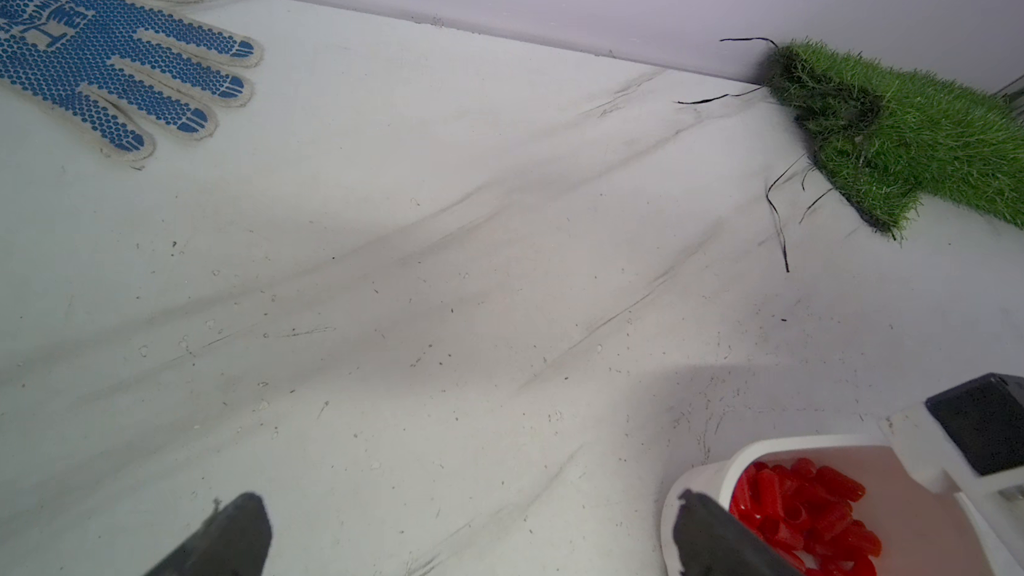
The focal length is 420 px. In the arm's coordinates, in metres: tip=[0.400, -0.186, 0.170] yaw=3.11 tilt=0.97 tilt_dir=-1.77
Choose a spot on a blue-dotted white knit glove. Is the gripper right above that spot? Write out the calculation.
Blue-dotted white knit glove: pixel (35, 15)
Going straight down, the gripper lands at: (417, 514)
Error right in the image: about -0.280 m
Error up in the image: about 0.286 m
Image right, in the arm's axes = (cos(yaw), sin(yaw)) = (cos(3.11), sin(3.11)) = (-1.000, 0.032)
Image up, in the arm's axes = (-sin(yaw), cos(yaw)) = (-0.032, -1.000)
Move = error right * image right + error up * image up = -0.280 * (-1.000, 0.032) + 0.286 * (-0.032, -1.000) = (0.271, -0.295) m
Goal = tip + move = (0.400, -0.186) + (0.271, -0.295) = (0.671, -0.481) m
Distance to move = sqrt(0.271^2 + (-0.295)^2) = 0.401 m
Lined up (within 0.02 m)? 0.401 >= 0.02, so no
